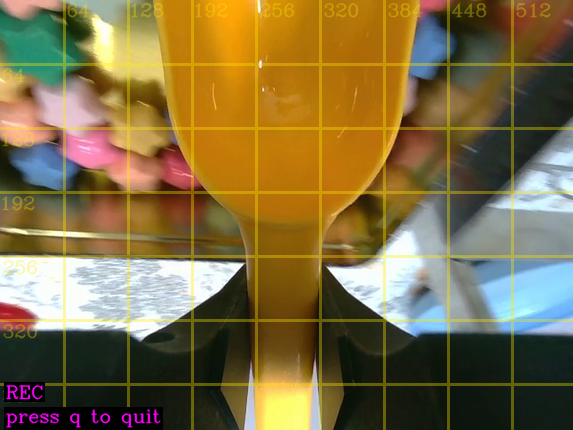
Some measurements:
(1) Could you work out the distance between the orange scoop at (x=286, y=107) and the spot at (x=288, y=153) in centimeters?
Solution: 1.0
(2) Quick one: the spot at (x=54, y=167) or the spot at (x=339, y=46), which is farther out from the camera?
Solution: spot at (x=54, y=167)
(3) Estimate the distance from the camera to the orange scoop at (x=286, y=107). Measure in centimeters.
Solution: 8.0
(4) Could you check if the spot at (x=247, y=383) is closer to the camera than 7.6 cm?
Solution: No
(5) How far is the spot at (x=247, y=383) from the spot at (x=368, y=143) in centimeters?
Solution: 7.8
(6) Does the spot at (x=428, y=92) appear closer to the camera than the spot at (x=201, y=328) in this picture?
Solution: No
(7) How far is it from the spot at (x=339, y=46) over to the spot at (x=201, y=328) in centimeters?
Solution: 6.7
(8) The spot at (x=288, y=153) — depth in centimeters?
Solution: 8.3
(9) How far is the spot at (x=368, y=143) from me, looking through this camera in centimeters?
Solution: 8.3
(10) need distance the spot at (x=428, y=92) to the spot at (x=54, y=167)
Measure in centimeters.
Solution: 15.7
